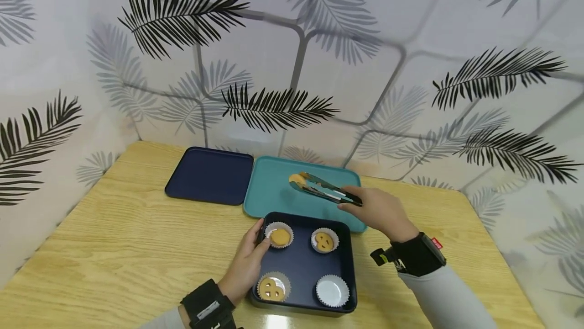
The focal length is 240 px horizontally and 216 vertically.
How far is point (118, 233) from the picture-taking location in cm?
47.0

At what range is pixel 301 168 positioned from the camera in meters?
0.666

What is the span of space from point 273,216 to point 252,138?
0.821ft

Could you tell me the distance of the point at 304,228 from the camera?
0.512m

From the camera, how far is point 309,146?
0.640 meters

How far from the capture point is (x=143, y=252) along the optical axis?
17.74 inches

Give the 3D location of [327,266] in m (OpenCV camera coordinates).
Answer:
(0.076, 0.232, 0.488)

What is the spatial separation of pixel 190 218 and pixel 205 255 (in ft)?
0.329

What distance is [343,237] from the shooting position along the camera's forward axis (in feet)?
1.648

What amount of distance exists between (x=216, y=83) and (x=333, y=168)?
0.398m

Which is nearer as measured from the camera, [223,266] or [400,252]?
[400,252]

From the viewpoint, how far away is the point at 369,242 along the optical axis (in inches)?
21.49

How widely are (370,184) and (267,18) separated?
0.527 m

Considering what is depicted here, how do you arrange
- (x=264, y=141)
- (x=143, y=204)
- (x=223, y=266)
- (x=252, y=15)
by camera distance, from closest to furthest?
(x=252, y=15) → (x=223, y=266) → (x=143, y=204) → (x=264, y=141)

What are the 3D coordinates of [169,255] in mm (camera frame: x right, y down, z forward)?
(-234, 192, 453)

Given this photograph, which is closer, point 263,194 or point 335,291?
point 335,291

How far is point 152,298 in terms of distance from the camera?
0.401 m

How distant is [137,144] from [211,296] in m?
0.507

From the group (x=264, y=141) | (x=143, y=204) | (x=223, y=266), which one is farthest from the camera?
(x=264, y=141)

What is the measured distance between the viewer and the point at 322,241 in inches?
20.68

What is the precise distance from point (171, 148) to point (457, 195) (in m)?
0.857

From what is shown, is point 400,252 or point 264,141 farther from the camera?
point 264,141

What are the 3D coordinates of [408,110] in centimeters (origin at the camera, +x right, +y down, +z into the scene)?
(25.9, -13.3, 52.0)
